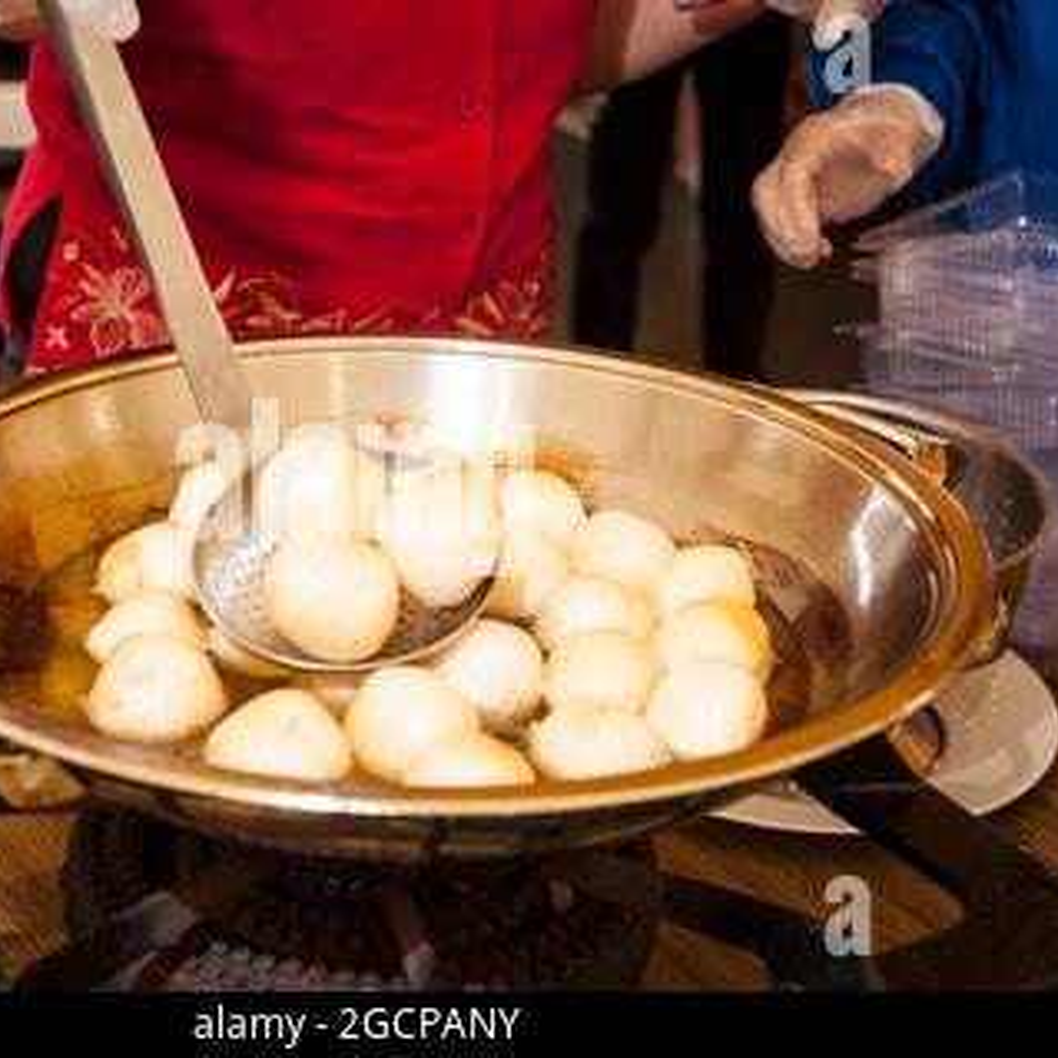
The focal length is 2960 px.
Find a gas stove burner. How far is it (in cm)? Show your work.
Pixel: (356, 917)
Endpoints: (64, 897), (655, 930)
Apparent size = √((655 - 64)² + (930 - 897)²) = 592 px
Physical size ≈ 19.5 cm
Depth = focal length · physical size / apparent size = 2960 · 19.5 / 592 = 97.5 cm
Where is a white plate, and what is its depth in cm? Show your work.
Pixel: (970, 761)
Endpoints: (718, 817), (1056, 711)
Apparent size = √((1056 - 718)² + (817 - 711)²) = 354 px
Physical size ≈ 14.2 cm
Depth = focal length · physical size / apparent size = 2960 · 14.2 / 354 = 118.7 cm
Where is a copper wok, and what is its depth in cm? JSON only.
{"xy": [605, 409], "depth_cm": 112.2}
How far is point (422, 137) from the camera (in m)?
1.328
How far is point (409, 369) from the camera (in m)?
1.128
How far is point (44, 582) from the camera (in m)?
1.073
